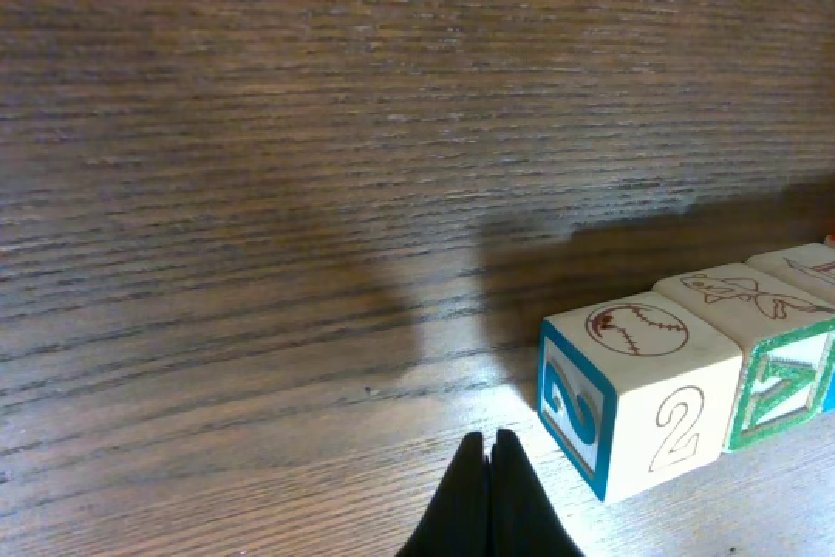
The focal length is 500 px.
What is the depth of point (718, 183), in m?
0.118
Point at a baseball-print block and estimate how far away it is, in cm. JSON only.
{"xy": [639, 365], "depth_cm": 9.1}
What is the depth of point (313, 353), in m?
0.094
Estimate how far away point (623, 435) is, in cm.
9.0
